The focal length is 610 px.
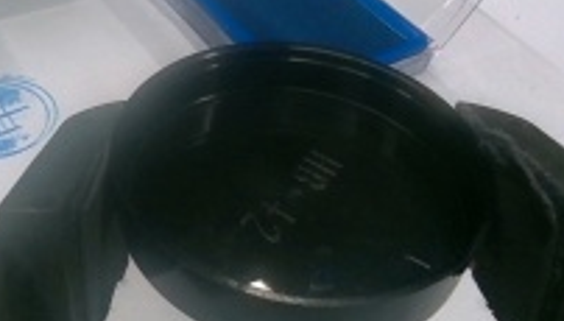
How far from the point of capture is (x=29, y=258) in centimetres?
6.9

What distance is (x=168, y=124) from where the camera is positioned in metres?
0.12

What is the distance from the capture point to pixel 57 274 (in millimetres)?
69

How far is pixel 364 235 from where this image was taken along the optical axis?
0.318ft

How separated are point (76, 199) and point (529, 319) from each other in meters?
0.06

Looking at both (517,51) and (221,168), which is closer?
(221,168)

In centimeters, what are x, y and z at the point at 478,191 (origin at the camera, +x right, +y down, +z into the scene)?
(3.0, 0.5, 9.4)

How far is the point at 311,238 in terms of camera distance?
0.315 ft

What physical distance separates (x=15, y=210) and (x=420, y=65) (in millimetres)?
238

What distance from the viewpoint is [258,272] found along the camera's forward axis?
0.09 m

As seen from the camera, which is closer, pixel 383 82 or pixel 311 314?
pixel 311 314

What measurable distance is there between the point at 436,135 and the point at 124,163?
0.182ft

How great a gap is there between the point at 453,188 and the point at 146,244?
0.165 ft

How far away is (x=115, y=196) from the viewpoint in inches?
3.35

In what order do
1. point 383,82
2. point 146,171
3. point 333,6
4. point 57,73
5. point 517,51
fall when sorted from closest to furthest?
point 146,171 → point 383,82 → point 57,73 → point 333,6 → point 517,51

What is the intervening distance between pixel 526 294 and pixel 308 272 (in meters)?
0.03

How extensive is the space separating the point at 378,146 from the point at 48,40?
18.1cm

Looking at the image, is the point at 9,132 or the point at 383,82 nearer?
the point at 383,82

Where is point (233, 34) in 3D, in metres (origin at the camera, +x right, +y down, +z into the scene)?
(-0.021, -0.053, 0.255)

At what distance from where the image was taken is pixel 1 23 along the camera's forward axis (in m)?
0.25

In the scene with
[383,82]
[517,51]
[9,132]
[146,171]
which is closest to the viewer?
[146,171]

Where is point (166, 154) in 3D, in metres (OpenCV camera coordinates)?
(-0.021, -0.001, 0.111)

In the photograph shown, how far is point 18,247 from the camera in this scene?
0.07 m
